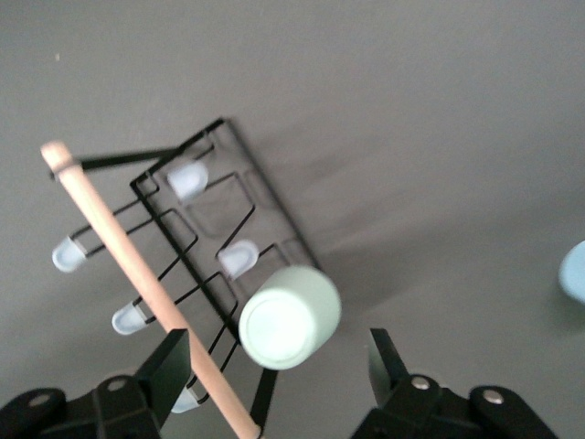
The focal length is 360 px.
**What's the distance to the point at (225,364) from the camera position?**
~43.0 cm

**Checking: how far is the point at (322,307) from my camera right now?**
~27.5 cm

**What distance is there between the point at (69,69) and the point at (531,203)?**
~50.7 cm

**What's the depth of the point at (256,85) in this frame?**
~36.1 cm

**What's the z-distance of the point at (181,84) from the camera?**
~36.7 cm

**Looking at this photo, what's the depth of the point at (353,270)?**
~39.8 cm

**Depth estimate for the point at (531,203), please.**
~36.5 cm

